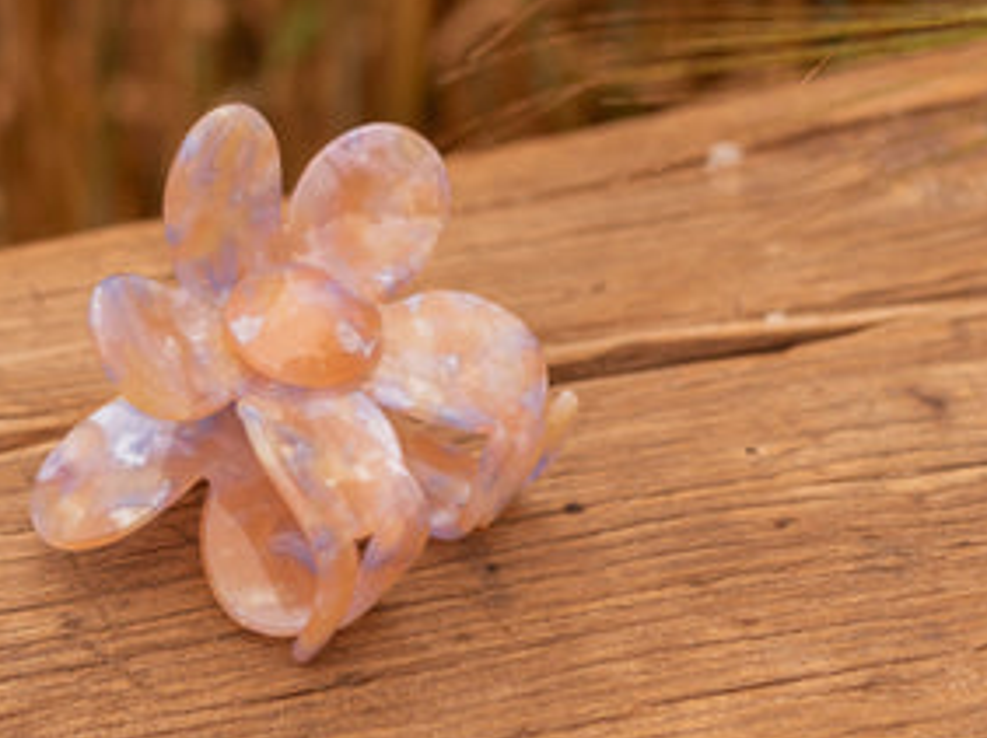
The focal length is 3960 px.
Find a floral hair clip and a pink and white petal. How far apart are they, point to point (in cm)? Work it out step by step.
Floral hair clip: pixel (299, 379), depth ≈ 52.2 cm
Pink and white petal: pixel (222, 197), depth ≈ 52.7 cm
Difference in the image plane ≈ 2.6 cm
Depth difference = 52.7 − 52.2 = 0.5 cm
Total distance = √(difference in the image plane² + depth difference²) = √(2.6² + 0.5²) = 2.6 cm
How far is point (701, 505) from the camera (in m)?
0.552
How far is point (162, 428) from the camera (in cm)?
52.8
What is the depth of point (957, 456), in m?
0.562
